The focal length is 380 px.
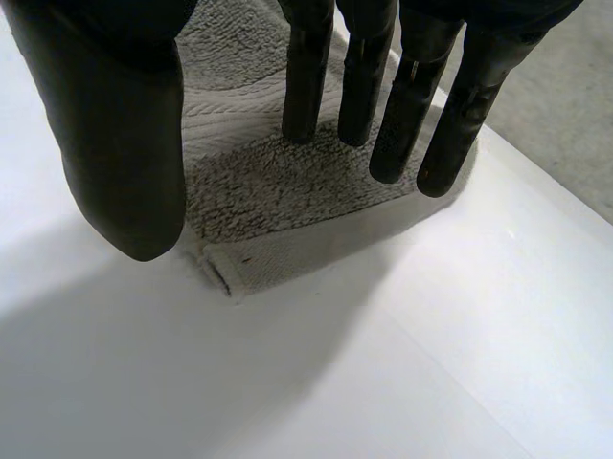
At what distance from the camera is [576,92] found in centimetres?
52.6

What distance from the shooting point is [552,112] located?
54.8 cm

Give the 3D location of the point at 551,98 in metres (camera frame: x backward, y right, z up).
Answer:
(-0.544, 0.361, 0.186)

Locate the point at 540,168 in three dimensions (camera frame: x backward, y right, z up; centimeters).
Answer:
(-57.5, 36.5, 8.9)

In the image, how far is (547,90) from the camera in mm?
543

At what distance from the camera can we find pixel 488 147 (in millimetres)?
544

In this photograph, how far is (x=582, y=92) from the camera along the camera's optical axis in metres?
0.52

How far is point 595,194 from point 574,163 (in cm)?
5.6

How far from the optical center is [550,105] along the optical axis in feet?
1.79

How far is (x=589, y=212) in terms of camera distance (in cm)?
54.7

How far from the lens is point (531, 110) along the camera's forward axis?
561mm

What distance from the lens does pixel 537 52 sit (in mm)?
535

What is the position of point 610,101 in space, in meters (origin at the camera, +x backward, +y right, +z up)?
(-0.510, 0.419, 0.170)
